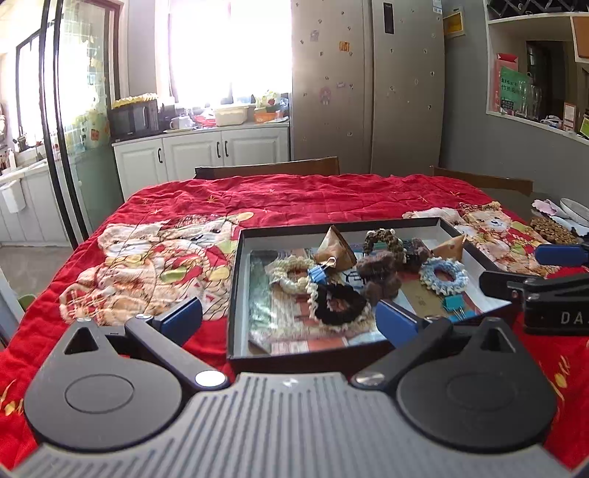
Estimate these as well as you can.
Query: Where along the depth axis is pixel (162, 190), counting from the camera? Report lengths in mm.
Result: 633
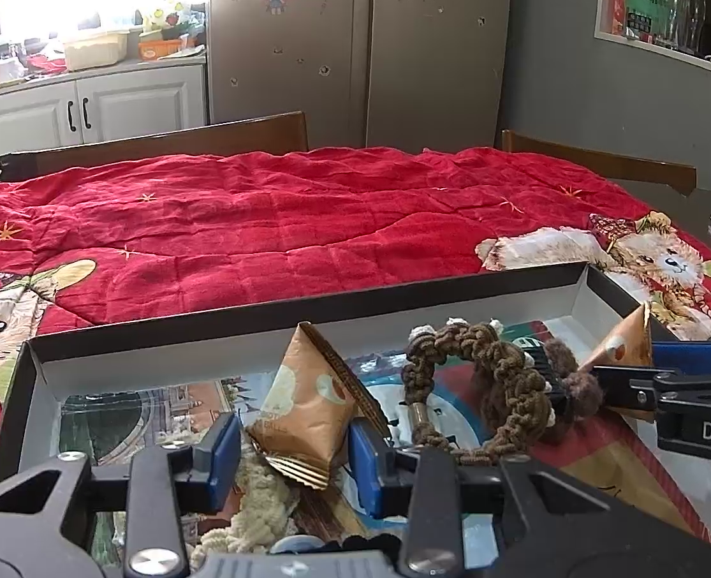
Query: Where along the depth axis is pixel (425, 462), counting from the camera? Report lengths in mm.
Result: 95
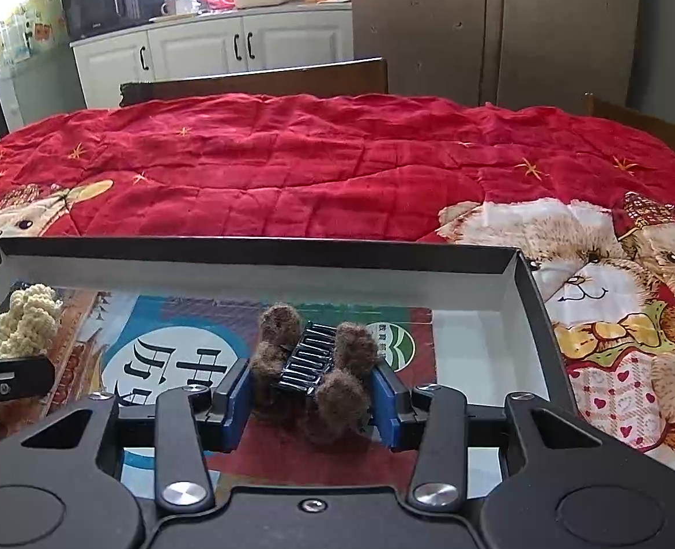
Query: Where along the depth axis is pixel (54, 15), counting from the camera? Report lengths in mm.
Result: 1491
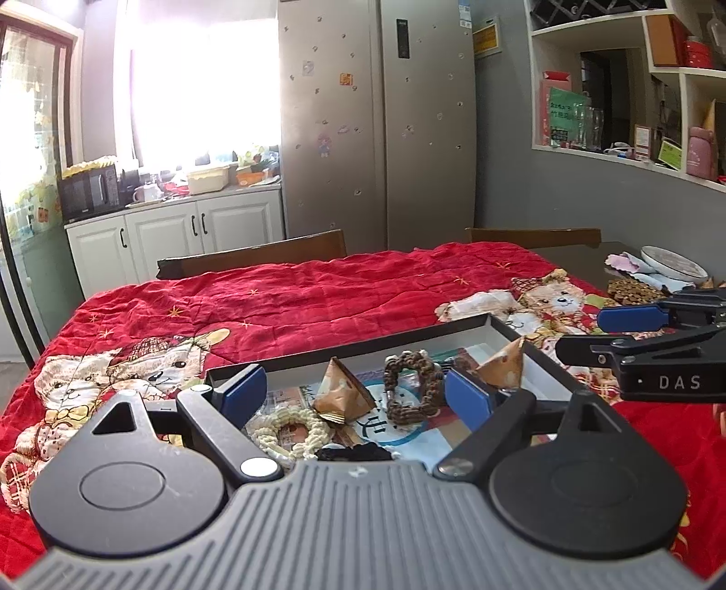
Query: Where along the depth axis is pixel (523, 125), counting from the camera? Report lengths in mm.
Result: 1206
